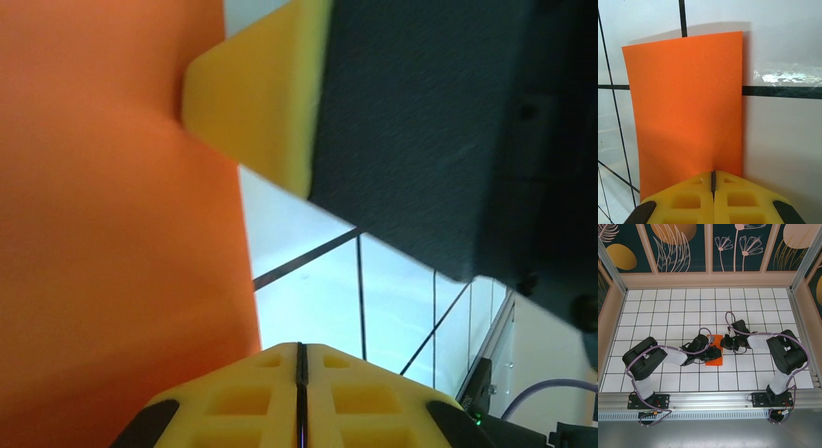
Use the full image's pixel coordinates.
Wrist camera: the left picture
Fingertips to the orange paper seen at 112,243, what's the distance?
About 2.1 inches.
